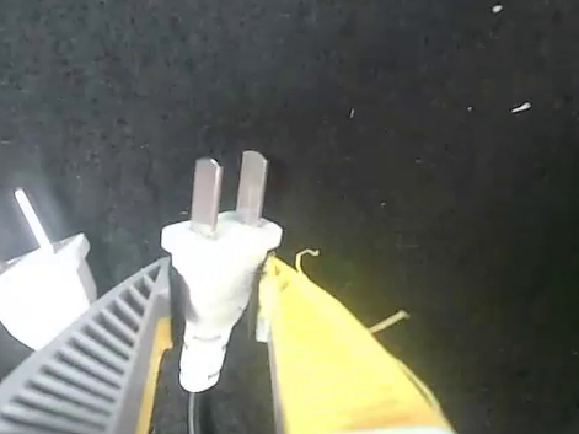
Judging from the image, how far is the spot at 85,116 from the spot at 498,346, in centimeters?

About 10 cm.

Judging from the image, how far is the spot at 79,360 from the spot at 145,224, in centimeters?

About 3 cm.

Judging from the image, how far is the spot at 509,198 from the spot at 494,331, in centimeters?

About 3 cm.

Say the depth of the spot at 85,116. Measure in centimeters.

11 cm or so.

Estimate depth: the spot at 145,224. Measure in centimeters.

Depth: 11 cm.

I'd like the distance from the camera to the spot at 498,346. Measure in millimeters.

It's about 122 mm away.

